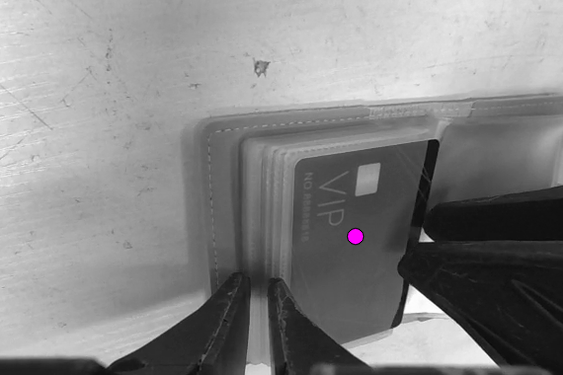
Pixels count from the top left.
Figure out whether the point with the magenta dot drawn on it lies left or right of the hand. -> Right.
